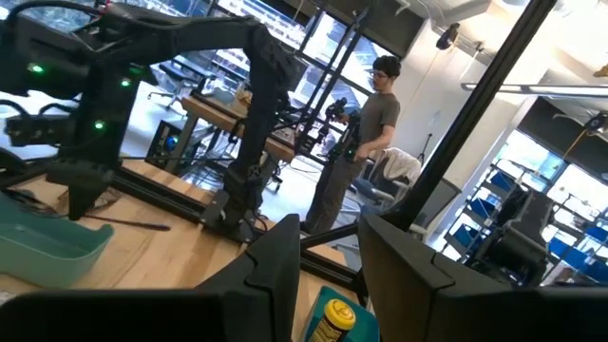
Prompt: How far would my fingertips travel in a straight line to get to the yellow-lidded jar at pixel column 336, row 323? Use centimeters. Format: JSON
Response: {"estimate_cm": 40.0}

